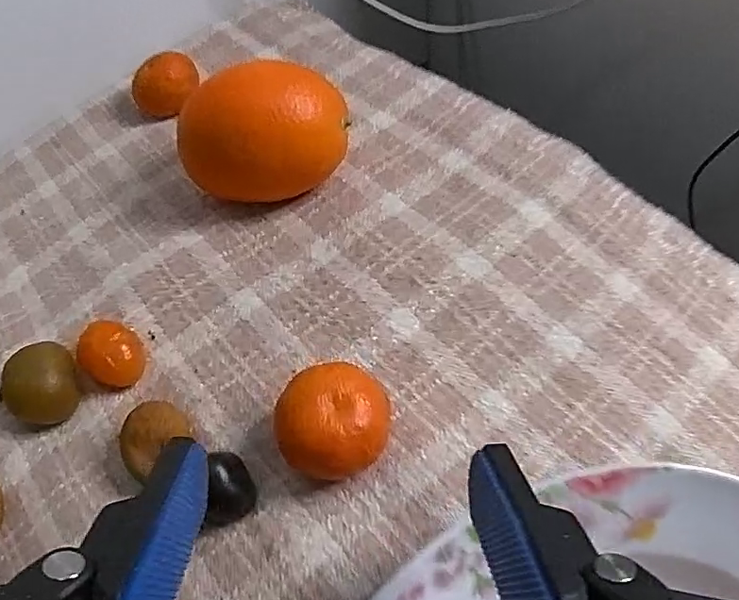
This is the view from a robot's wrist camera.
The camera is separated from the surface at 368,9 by 444 mm.
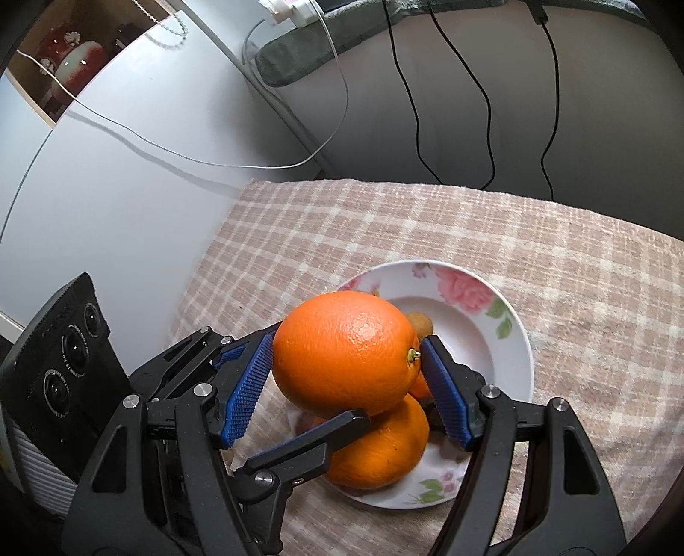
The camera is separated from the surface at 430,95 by 277 mm.
